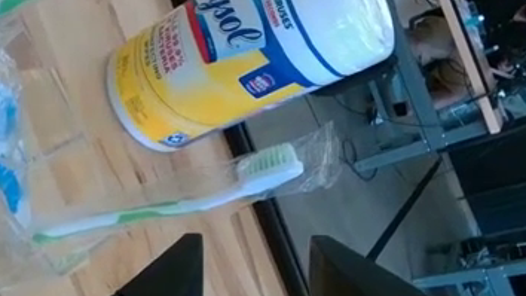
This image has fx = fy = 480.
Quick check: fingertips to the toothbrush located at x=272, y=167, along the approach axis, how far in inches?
Approx. 3.8 inches.
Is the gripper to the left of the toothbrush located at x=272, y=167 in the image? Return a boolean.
True
